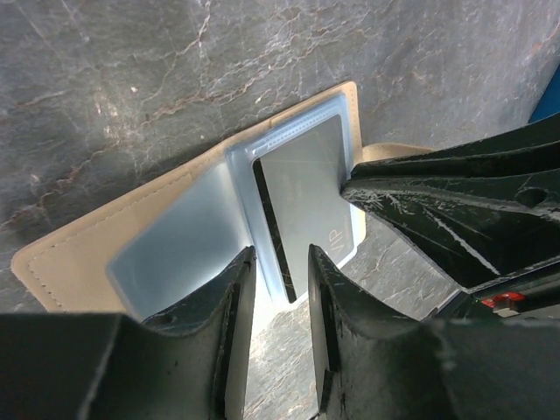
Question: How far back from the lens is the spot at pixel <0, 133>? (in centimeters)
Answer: Roughly 9.1cm.

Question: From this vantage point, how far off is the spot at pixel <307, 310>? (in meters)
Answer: Estimated at 0.216m.

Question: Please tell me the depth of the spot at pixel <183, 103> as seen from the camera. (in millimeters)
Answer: 121mm or so.

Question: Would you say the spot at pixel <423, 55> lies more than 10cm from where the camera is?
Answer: yes

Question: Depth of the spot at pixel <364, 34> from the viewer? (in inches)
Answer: The camera is 6.7in from the spot at pixel <364, 34>.

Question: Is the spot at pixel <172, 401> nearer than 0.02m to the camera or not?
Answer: no

